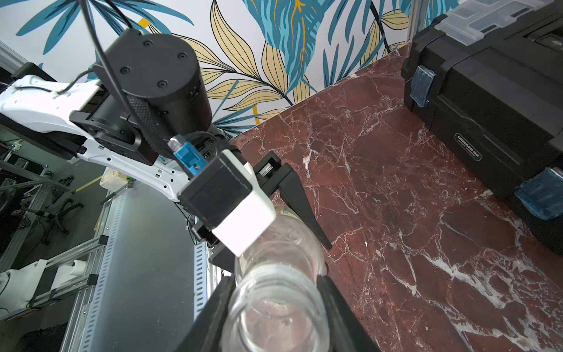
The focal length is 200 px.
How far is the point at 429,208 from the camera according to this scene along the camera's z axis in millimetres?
398

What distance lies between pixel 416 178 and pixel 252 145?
47.5 centimetres

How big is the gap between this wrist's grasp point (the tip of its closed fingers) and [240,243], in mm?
27

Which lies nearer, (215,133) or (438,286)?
(215,133)

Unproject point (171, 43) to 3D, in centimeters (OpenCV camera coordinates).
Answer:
(-7.7, -8.8, 14.4)

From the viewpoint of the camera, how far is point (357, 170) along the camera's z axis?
1.625 feet

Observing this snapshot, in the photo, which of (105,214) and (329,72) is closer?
(329,72)

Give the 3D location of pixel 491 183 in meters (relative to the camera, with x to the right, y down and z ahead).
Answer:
(0.389, 0.017, 0.357)

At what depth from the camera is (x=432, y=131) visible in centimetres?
46.0

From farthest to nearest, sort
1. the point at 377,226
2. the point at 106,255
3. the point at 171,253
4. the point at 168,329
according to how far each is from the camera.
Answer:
the point at 106,255
the point at 171,253
the point at 168,329
the point at 377,226

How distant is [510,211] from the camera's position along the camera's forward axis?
0.350m

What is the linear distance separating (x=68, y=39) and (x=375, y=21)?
0.828 meters

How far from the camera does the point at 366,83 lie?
2.009ft

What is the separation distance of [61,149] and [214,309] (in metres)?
0.383

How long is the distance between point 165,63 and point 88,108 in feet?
0.430

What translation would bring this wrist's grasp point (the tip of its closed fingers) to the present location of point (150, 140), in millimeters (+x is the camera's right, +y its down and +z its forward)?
(-108, -77, 74)

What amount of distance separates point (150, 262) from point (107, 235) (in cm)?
28.2

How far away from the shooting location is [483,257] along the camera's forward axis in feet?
1.104

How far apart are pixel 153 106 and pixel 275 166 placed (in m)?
0.103

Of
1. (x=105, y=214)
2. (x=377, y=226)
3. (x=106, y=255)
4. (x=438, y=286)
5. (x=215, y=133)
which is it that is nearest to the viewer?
(x=215, y=133)

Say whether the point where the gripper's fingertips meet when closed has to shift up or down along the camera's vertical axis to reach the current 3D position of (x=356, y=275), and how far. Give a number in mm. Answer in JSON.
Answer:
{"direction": "down", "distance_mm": 140}

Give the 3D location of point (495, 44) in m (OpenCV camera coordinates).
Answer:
(0.343, -0.187, 0.308)

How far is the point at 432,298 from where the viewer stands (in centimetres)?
33.7

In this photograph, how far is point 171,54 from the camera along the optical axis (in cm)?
14.2

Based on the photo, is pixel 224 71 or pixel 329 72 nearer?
pixel 224 71

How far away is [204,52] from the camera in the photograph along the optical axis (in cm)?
56.2

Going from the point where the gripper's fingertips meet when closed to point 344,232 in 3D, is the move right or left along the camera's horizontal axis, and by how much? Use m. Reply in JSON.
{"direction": "right", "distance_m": 0.149}
